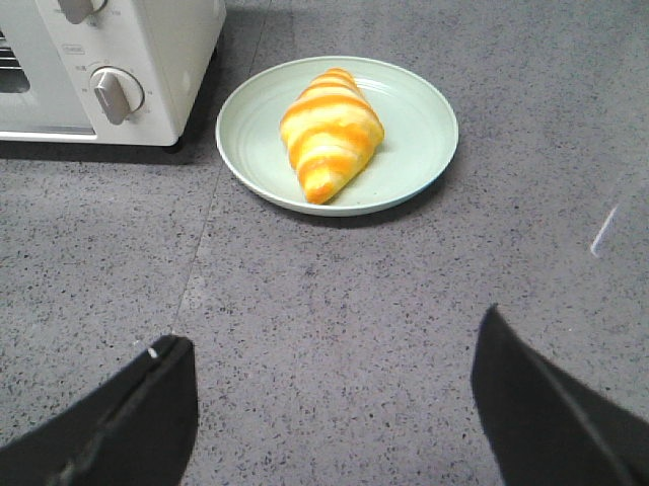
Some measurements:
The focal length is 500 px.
> What would you say the width of the bread is?
Roughly 75 millimeters.
> Give me the depth of the pale green plate.
Roughly 417 millimeters.
> If I'm looking through this camera, how far away is the bread?
Roughly 376 millimeters.
